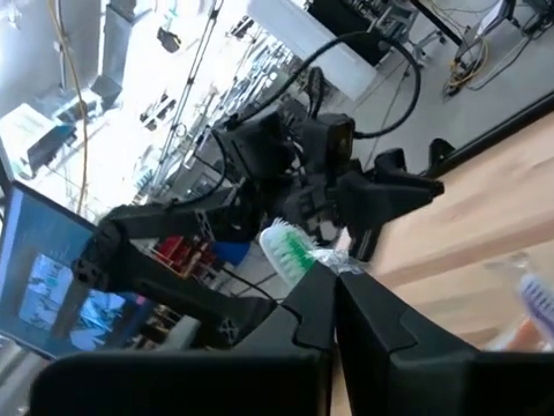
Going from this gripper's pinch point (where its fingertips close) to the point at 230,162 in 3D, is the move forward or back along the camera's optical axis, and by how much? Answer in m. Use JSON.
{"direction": "forward", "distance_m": 0.320}

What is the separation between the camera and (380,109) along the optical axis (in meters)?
4.990

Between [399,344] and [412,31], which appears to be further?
[412,31]

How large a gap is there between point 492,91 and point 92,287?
2996mm

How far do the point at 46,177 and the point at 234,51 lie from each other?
116.94 inches

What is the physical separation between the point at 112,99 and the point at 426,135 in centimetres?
358.4

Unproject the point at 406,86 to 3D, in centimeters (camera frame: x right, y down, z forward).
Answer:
(162.6, -152.0, 460.2)

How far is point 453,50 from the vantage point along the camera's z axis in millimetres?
3968

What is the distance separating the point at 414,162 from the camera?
3113mm

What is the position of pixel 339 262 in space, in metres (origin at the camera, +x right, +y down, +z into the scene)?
(0.017, 0.015, 0.099)

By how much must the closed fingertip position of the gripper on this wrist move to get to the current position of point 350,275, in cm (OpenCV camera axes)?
(0.1, -0.3, -1.8)

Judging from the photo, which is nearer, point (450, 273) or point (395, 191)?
point (395, 191)

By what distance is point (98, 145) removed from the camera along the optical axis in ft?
15.242

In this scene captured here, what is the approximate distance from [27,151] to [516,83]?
4.055 meters

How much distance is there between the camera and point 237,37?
5.320 m

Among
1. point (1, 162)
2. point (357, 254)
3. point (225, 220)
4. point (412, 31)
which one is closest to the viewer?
point (225, 220)

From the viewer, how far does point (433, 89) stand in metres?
3.800

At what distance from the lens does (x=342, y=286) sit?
8.6cm

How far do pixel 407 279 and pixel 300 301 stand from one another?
20.72 inches

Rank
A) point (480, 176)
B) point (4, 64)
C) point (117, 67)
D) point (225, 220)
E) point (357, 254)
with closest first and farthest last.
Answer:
point (225, 220), point (480, 176), point (357, 254), point (4, 64), point (117, 67)

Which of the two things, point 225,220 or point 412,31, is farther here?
point 412,31

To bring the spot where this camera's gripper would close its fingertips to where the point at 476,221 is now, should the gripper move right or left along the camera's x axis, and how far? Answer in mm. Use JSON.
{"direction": "right", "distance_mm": 256}

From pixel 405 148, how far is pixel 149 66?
3268mm

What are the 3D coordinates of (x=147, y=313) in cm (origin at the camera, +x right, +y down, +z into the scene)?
(-35.1, 28.7, 103.4)

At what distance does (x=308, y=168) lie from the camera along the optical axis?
381mm

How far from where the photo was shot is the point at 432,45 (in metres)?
4.669

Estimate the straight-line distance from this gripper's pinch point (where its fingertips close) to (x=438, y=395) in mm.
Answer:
66
